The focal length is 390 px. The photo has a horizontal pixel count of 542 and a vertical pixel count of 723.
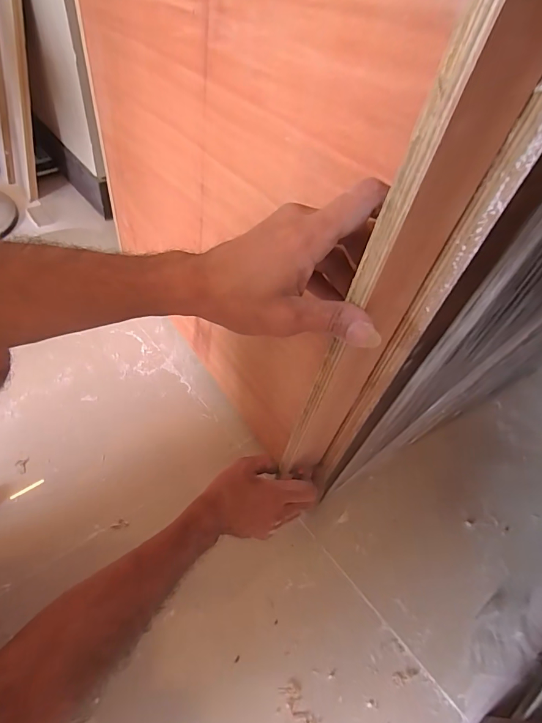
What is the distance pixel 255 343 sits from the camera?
545mm

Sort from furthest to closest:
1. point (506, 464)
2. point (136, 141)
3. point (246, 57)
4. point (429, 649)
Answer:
point (506, 464) > point (136, 141) > point (429, 649) > point (246, 57)

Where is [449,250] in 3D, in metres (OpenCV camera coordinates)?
(0.110, -0.066, 0.278)

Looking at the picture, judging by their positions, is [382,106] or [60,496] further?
[60,496]

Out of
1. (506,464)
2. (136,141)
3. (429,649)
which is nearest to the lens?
(429,649)

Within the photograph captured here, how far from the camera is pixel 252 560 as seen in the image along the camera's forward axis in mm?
529

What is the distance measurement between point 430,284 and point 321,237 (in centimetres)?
9.2

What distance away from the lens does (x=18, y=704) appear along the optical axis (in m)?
0.23

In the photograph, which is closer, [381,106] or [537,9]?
[537,9]

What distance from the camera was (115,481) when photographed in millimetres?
573

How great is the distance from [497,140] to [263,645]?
54.6cm

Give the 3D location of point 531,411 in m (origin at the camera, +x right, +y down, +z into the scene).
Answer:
(0.476, 0.106, 0.803)

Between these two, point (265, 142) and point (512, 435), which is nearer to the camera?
point (265, 142)

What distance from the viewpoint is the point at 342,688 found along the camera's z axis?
45.6cm

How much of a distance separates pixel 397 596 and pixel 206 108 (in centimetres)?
65.4

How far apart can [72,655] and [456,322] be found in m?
0.41

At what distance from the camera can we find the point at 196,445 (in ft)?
2.11

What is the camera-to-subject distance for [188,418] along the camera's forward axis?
681 millimetres

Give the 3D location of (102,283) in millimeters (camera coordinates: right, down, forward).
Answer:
(-117, -50, 261)

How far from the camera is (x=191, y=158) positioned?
1.669 feet

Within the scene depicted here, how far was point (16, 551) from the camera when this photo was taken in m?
0.48

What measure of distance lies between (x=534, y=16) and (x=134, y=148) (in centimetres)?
57.9

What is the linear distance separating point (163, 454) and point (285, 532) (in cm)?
23.2
